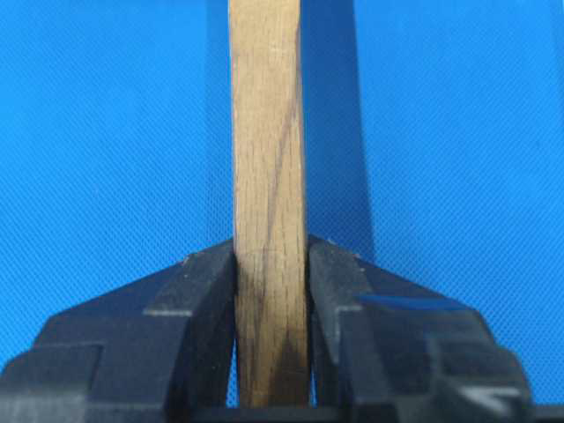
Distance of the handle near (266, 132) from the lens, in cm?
14 cm.
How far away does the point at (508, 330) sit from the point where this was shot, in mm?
169 mm.
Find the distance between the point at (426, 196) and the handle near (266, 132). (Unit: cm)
6 cm.
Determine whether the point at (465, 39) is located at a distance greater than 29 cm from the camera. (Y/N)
N.
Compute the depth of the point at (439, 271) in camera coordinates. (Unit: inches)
7 in.
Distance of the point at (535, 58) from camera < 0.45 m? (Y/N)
Y.
